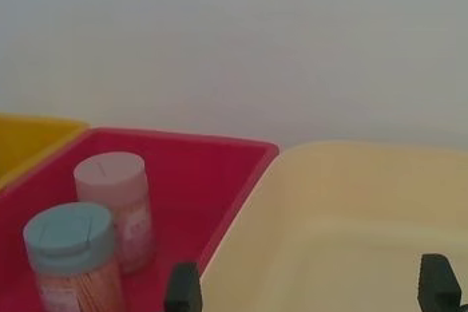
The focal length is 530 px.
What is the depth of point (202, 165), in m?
0.463
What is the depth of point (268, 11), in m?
0.513
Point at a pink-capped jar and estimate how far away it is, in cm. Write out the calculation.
Position in the image: (111, 181)
Opposite edges: (106, 152), (126, 273)
Size in pixels = sqrt((126 - 106)^2 + (273 - 152)^2) = 123 px
True size: about 9.1 cm
Distance from the camera = focal length * true size / size in pixels = 530 * 9.1 / 123 = 39.2 cm
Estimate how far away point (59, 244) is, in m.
0.297
